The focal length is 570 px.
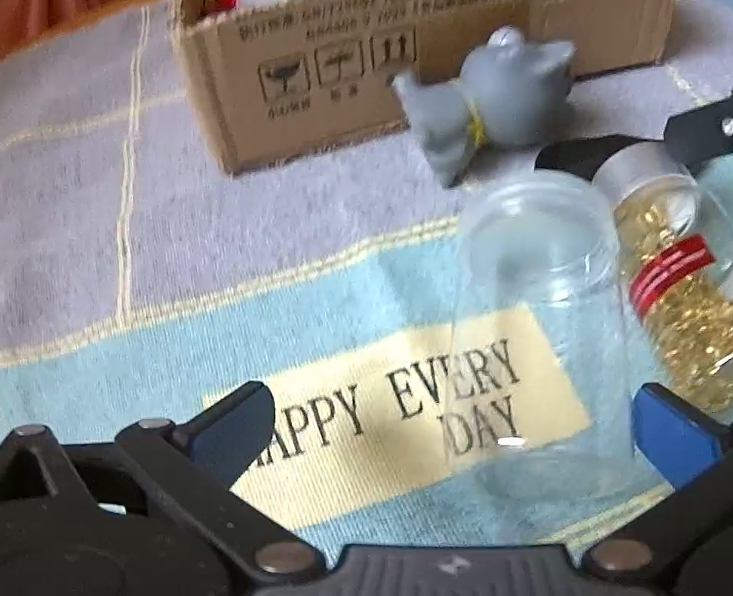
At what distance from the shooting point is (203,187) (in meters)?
0.255

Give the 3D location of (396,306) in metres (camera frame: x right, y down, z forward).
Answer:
(0.011, 0.003, 0.207)

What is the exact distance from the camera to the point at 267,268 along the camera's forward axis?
225 millimetres

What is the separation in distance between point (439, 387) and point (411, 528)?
0.158ft

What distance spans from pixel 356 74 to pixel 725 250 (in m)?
0.164

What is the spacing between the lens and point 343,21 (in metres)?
0.210

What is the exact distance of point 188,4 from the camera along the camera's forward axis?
234 mm

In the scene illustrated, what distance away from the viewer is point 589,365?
184mm

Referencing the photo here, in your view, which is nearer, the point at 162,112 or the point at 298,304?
the point at 298,304

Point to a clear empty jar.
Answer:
(537,337)

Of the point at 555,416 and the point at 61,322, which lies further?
the point at 61,322

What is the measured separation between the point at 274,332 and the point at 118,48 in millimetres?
269

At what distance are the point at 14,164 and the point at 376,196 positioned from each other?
219 millimetres

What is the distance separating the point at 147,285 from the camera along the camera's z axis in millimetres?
225

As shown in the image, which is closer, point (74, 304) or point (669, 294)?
point (669, 294)

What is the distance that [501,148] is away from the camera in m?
0.248

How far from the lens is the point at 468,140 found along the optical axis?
222 millimetres

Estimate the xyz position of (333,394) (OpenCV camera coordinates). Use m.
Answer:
(-0.011, 0.032, 0.190)
